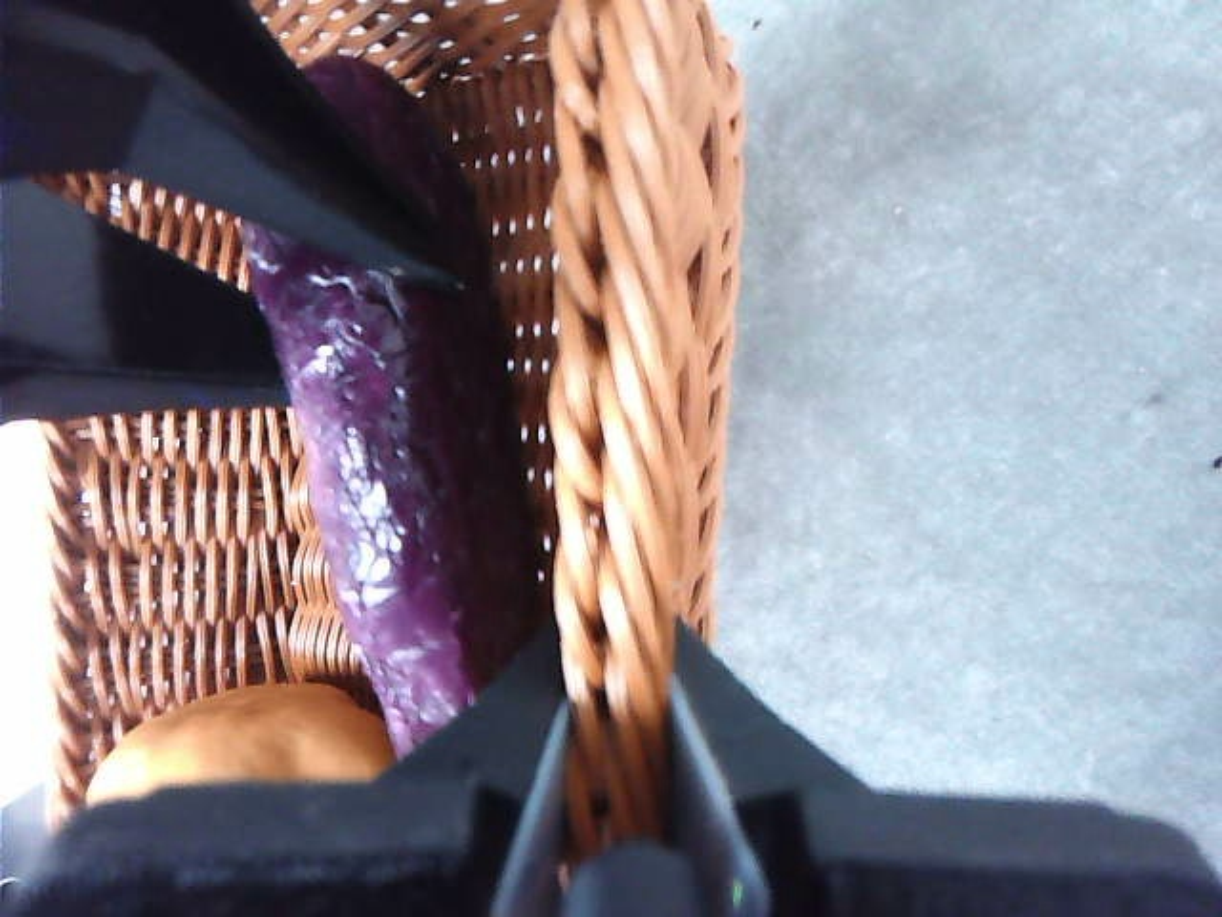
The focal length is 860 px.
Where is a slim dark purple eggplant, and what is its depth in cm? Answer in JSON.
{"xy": [392, 363], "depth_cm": 14.5}
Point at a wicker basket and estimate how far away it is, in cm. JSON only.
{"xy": [587, 113], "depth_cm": 9.5}
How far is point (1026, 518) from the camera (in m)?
0.274
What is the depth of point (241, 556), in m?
0.227
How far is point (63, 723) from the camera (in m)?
0.201
